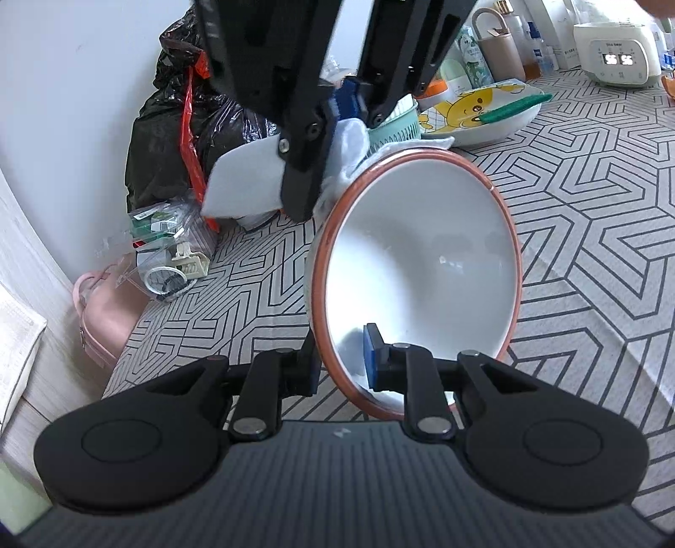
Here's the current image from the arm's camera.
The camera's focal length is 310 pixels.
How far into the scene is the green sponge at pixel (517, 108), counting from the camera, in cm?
26.7

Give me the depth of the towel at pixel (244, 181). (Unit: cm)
14.8

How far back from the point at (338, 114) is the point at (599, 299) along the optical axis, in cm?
3.0

